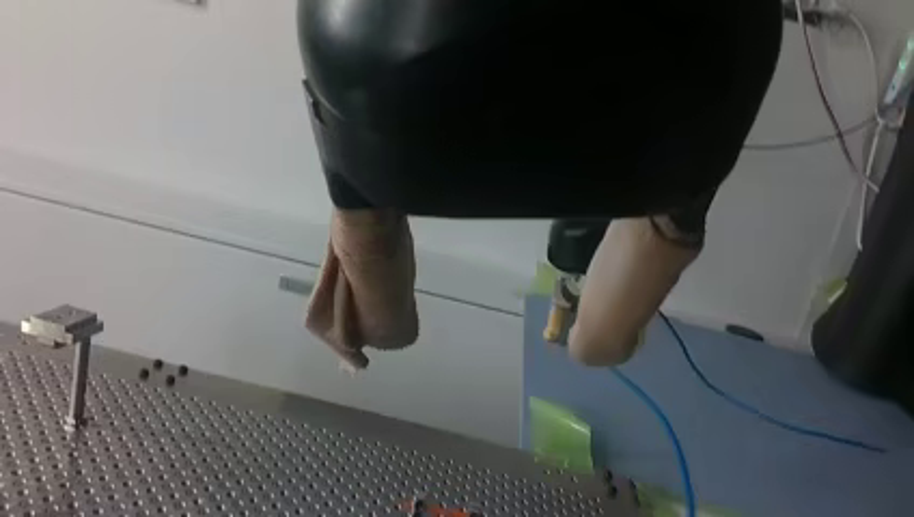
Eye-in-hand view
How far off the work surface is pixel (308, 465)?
approx. 0.0 cm
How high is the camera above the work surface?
approx. 39.7 cm
